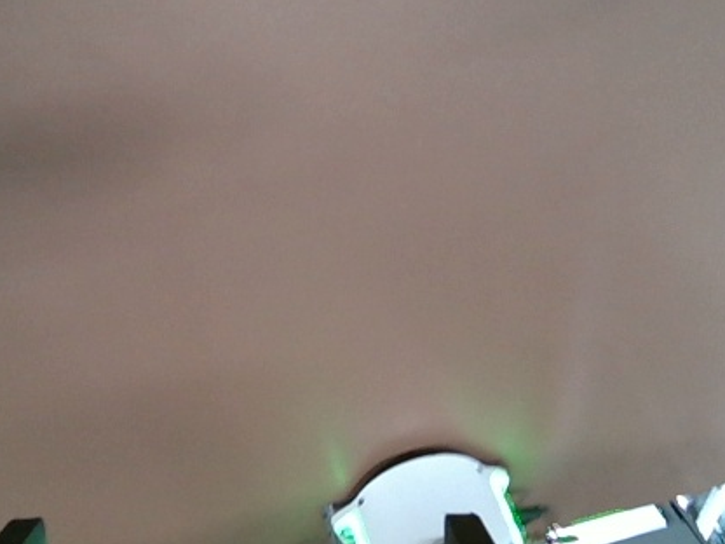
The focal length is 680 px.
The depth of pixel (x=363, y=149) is 44 cm.
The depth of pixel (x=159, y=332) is 49 cm.
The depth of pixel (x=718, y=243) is 59 cm.
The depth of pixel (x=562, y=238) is 54 cm.
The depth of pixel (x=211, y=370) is 52 cm.
